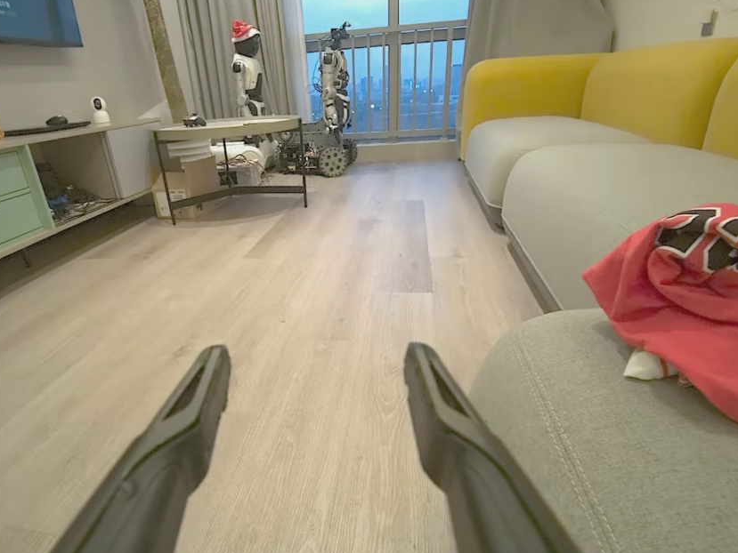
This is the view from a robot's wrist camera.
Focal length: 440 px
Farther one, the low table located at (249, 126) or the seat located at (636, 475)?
low table
